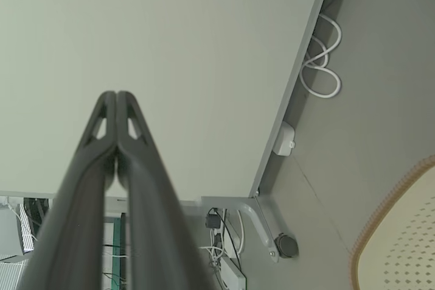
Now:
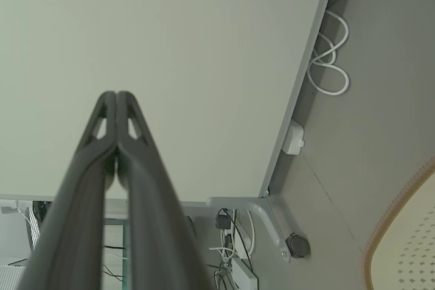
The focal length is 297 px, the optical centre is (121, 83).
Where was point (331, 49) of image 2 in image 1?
[323, 52]
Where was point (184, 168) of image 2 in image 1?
[176, 167]
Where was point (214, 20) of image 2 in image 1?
[209, 21]
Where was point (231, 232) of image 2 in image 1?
[221, 231]
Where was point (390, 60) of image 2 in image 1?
[381, 65]
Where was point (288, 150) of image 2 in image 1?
[279, 151]
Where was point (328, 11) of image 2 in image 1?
[322, 15]
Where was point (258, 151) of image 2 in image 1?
[250, 151]
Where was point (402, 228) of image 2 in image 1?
[389, 230]
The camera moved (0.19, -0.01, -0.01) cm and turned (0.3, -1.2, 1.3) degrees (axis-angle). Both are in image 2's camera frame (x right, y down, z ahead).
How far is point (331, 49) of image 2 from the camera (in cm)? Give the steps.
Same point in image 1: (323, 52)
Lens distortion: small
Without the rotation = (323, 52) rotated by (-0.3, 1.2, -1.3) degrees = (331, 48)
Parallax in y = 48 - 49 = -1 px, too small to triangulate
Estimated depth ≈ 73.6 cm
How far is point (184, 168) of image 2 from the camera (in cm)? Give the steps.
Same point in image 1: (176, 167)
Lens distortion: small
Without the rotation = (176, 167) rotated by (-0.3, 1.2, -1.3) degrees = (184, 168)
Parallax in x = 184 - 184 = 0 px, too small to triangulate
Estimated depth ≈ 92.3 cm
